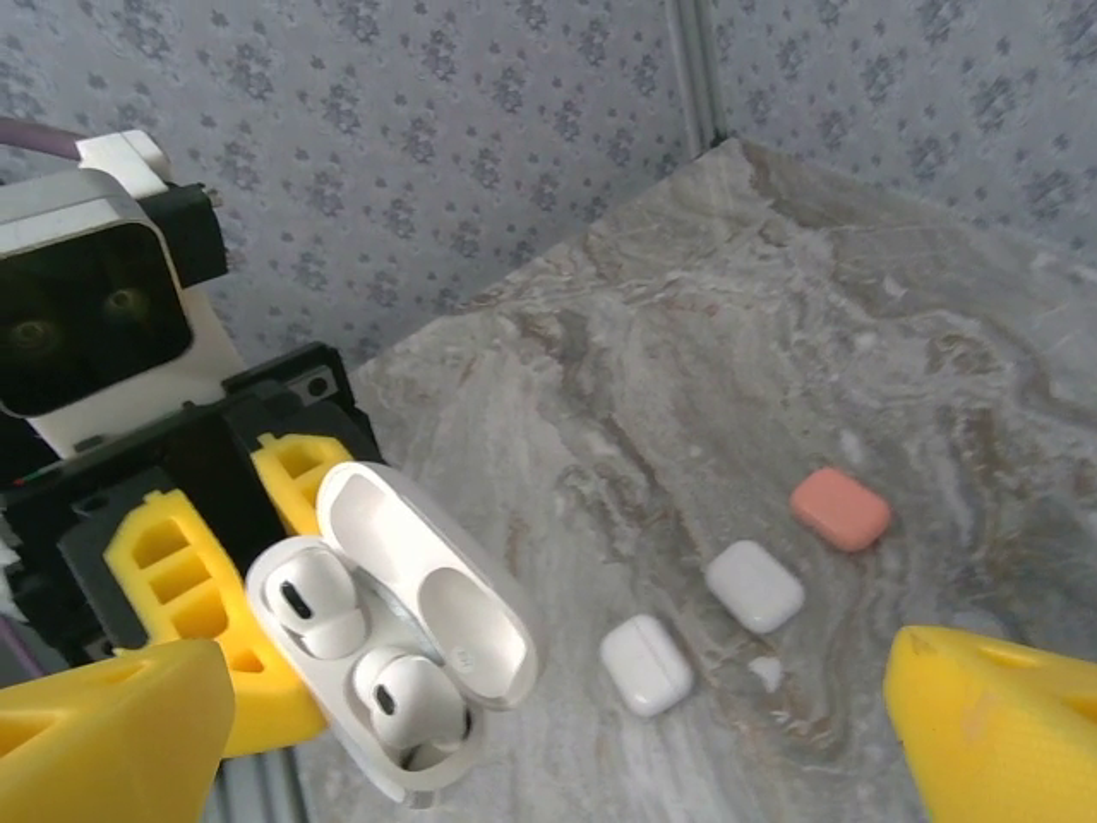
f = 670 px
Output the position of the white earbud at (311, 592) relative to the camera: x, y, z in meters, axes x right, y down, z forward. (-0.045, 0.034, 0.123)
